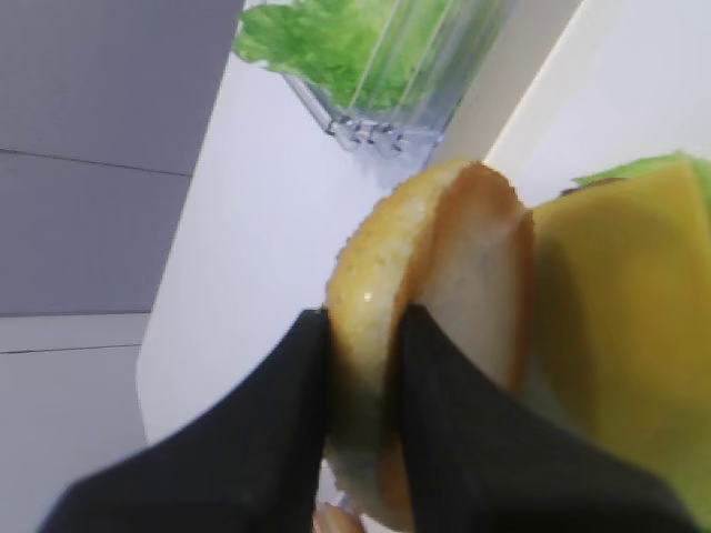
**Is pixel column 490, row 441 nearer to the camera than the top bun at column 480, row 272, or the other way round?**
Should be pixel column 490, row 441.

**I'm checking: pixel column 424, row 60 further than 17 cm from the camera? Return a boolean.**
True

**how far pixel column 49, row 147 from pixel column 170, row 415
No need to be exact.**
It comes to 41 cm.

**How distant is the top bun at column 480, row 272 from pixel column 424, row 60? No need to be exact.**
Estimated: 12 cm.

